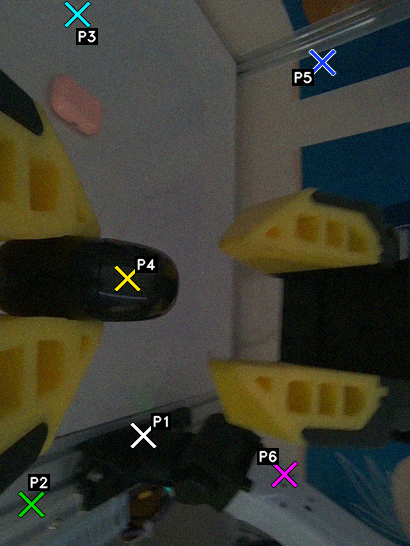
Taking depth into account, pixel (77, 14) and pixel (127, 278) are 444 mm apart.
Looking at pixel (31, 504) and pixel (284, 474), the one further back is pixel (284, 474).
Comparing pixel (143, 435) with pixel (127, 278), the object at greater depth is pixel (143, 435).
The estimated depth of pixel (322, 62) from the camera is 713 mm.
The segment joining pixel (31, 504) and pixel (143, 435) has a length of 137 mm.
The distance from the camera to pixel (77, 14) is 379 mm.
